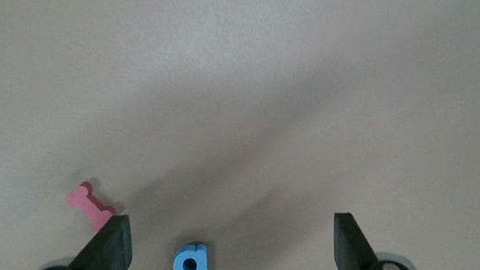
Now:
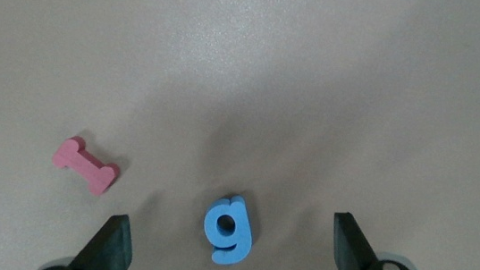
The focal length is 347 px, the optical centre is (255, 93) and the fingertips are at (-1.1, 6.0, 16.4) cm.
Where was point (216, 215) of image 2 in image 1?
[183, 257]
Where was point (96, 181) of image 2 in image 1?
[97, 220]
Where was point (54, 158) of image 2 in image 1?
[67, 199]
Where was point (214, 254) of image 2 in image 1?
out of view
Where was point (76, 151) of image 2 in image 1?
[85, 195]
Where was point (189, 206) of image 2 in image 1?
[164, 245]
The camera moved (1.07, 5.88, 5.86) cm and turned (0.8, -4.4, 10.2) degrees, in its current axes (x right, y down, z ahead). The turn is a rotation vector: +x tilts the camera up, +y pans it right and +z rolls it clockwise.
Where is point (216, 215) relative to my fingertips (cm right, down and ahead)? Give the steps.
In image 1: (183, 257)
Lens distortion: small
Corrected for the turn = (183, 257) rotated by (-0.8, 4.4, -10.2) degrees = (240, 269)
Disparity in y = 269 - 215 = 54 px
Pixels from centre = 269 - 93 = 176 px
Depth = (focal length · move down - pixels from centre · move ahead) / disparity = (347 · 5.88 - 176 · 5.86) / 54 = (2040.36 - 1031.36) / 54 = 1009 / 54 = 18.7 cm
Right of the camera = (x - centre x) · depth / focal length = (216 - 255) · 18.7 / 347 = -2.1 cm
Down from the camera = (y - centre y) · depth / focal length = (215 - 93) · 18.7 / 347 = 6.6 cm
From the fingertips = (right, down, depth) - fingertips = (-2.1, 6.6, 18.7) - (-1.1, 6.0, 16.4) = (-1.0, 0.6, 2.3) cm
Between the fingers? no
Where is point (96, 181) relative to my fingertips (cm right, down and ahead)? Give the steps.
In image 1: (97, 220)
Lens distortion: small
Corrected for the turn = (97, 220) rotated by (-0.8, 4.4, -10.2) degrees = (152, 245)
Disparity in y = 245 - 181 = 64 px
Pixels from centre = 245 - 93 = 152 px
Depth = (focal length · move down - pixels from centre · move ahead) / disparity = (347 · 5.88 - 152 · 5.86) / 64 = (2040.36 - 890.72) / 64 = 1149.64 / 64 = 18.0 cm
Right of the camera = (x - centre x) · depth / focal length = (96 - 255) · 18.0 / 347 = -8.2 cm
Down from the camera = (y - centre y) · depth / focal length = (181 - 93) · 18.0 / 347 = 4.6 cm
From the fingertips = (right, down, depth) - fingertips = (-8.2, 4.6, 18.0) - (-1.1, 6.0, 16.4) = (-7.1, -1.4, 1.6) cm
Between the fingers? no
